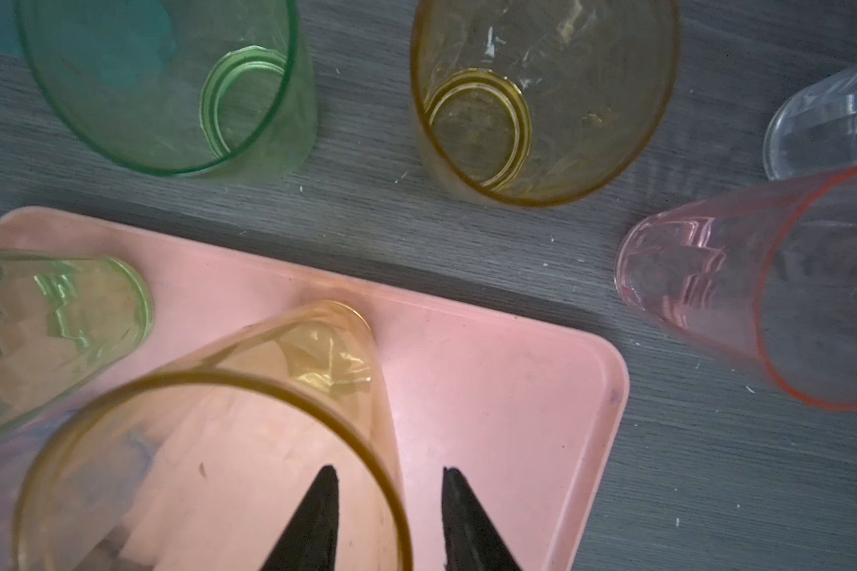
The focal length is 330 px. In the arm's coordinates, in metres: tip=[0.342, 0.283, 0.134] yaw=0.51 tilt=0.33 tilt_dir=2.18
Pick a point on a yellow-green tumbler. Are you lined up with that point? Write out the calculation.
Yellow-green tumbler: at (38, 323)
Spot straight below the gripper: (395, 352)
Error right in the image ≈ -0.140 m
Error up in the image ≈ 0.035 m
Image right, in the arm's axes = (cos(yaw), sin(yaw)) = (cos(0.51), sin(0.51)) = (0.873, 0.488)
Image up, in the arm's axes = (-sin(yaw), cos(yaw)) = (-0.488, 0.873)
Move = error right × image right + error up × image up = -0.140 × (0.873, 0.488) + 0.035 × (-0.488, 0.873) = (-0.139, -0.038) m
Target = tip + move = (0.342, 0.283) + (-0.139, -0.038) = (0.203, 0.245) m
Distance to move = √((-0.139)² + (-0.038)²) = 0.144 m
Lined up (within 0.02 m)? 0.144 ≥ 0.02, so no
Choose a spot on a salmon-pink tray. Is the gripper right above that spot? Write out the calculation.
Salmon-pink tray: at (503, 405)
Spot straight below the gripper: (395, 352)
Error right in the image ≈ 0.071 m
Error up in the image ≈ -0.035 m
Image right, in the arm's axes = (cos(yaw), sin(yaw)) = (cos(0.51), sin(0.51)) = (0.873, 0.488)
Image up, in the arm's axes = (-sin(yaw), cos(yaw)) = (-0.488, 0.873)
Move = error right × image right + error up × image up = 0.071 × (0.873, 0.488) + (-0.035) × (-0.488, 0.873) = (0.079, 0.004) m
Target = tip + move = (0.342, 0.283) + (0.079, 0.004) = (0.421, 0.287) m
Distance to move = √(0.079² + 0.004²) = 0.079 m
Lined up (within 0.02 m)? 0.079 ≥ 0.02, so no
